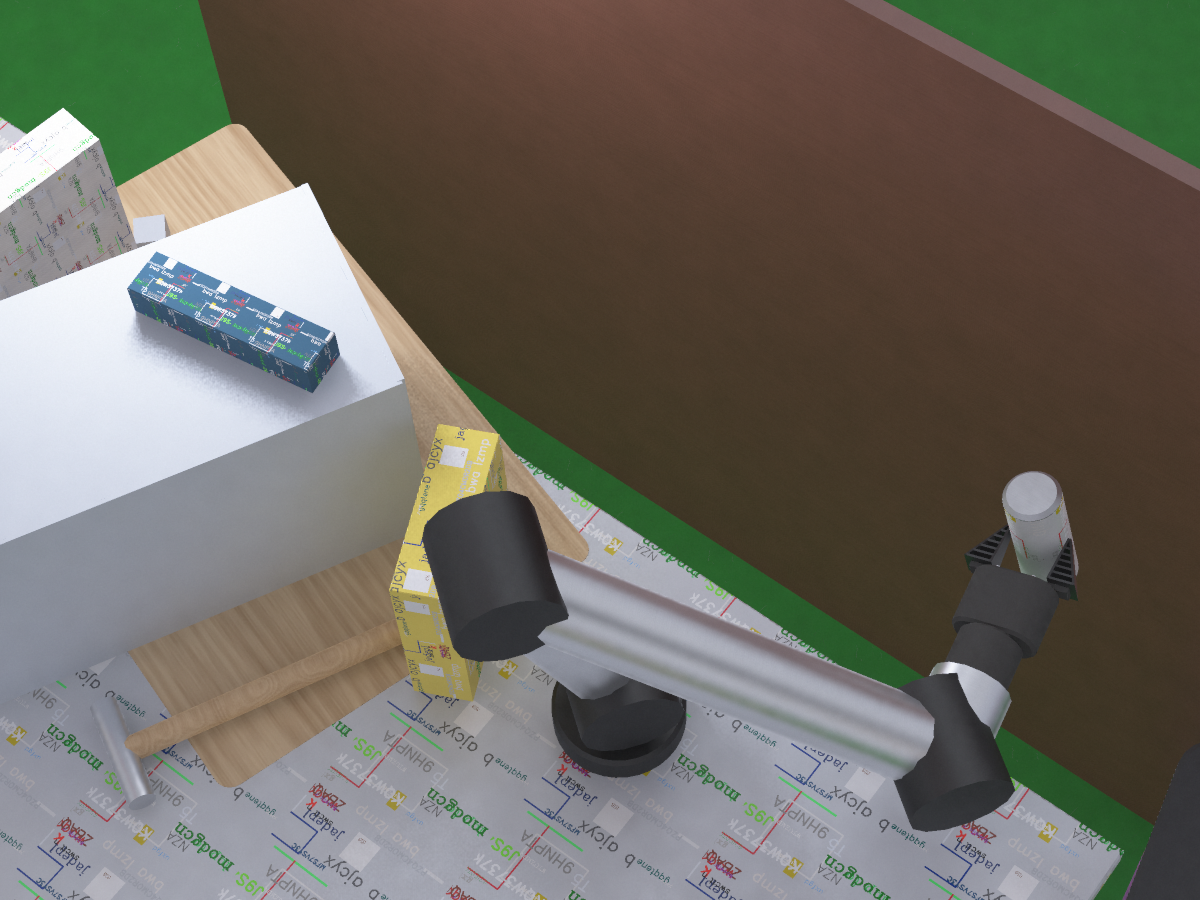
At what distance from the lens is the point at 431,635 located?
2108 mm

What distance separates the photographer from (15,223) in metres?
2.23

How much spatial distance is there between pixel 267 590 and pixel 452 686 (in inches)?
8.72

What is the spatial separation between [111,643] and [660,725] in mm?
540

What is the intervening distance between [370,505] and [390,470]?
0.05 metres

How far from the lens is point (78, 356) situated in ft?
6.95

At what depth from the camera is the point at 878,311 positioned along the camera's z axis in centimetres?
242.4

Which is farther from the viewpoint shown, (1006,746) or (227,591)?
(1006,746)

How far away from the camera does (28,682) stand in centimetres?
222.5

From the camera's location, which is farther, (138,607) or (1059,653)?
(1059,653)

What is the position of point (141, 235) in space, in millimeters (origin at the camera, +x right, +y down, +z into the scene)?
(-486, -227, 2471)

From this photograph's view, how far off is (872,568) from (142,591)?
1030 mm

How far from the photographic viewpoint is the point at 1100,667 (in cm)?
268.2

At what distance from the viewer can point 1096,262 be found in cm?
212.0

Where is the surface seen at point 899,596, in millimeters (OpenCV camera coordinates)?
(370, 181, 2882)

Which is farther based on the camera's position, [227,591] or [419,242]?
[419,242]

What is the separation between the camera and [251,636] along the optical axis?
2.26m

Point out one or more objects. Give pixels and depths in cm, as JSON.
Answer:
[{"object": "box", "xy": [234, 321], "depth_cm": 208.6}, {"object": "can", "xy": [1037, 521], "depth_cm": 206.4}]
